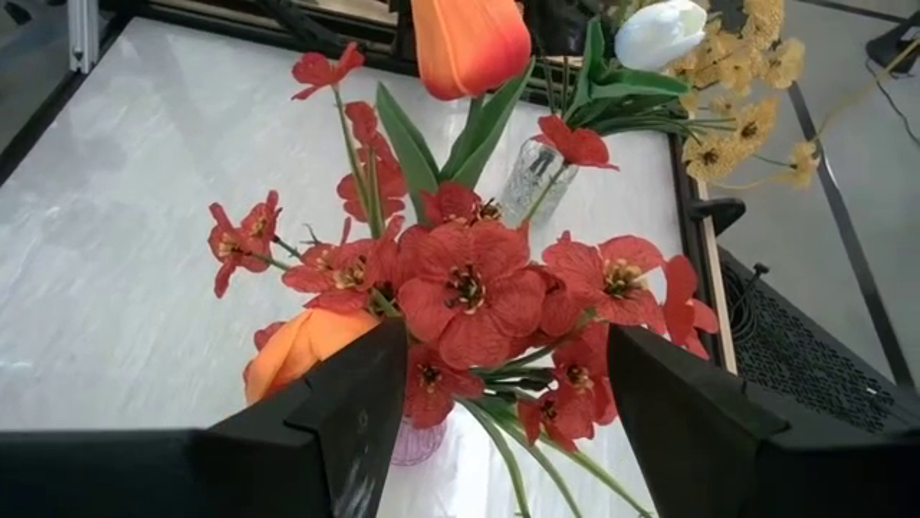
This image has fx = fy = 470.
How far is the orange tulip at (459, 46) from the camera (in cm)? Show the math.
True size ≈ 3.5 cm
Edges: (416, 51), (529, 39)
Size in pixels = sqrt((529 - 416)^2 + (51 - 39)^2) = 114 px
Distance = focal length * true size / size in pixels = 470 * 3.5 / 114 = 14.4 cm
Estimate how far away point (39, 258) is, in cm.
42.2
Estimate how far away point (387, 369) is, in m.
0.085
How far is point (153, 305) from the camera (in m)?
0.420
